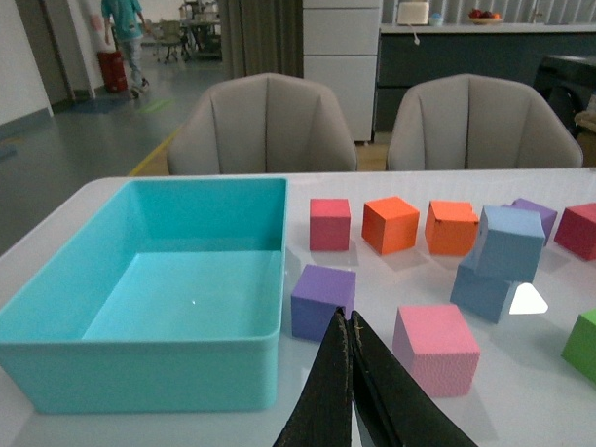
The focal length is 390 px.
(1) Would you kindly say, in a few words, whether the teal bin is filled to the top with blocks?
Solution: No, it looks empty
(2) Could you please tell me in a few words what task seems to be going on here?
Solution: Sorting blocks into a bin
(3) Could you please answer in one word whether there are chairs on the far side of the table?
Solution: Yes
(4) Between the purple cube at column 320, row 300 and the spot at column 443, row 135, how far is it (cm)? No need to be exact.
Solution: 79 cm
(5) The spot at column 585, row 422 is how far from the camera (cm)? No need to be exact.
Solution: 34 cm
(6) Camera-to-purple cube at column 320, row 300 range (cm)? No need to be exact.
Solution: 39 cm
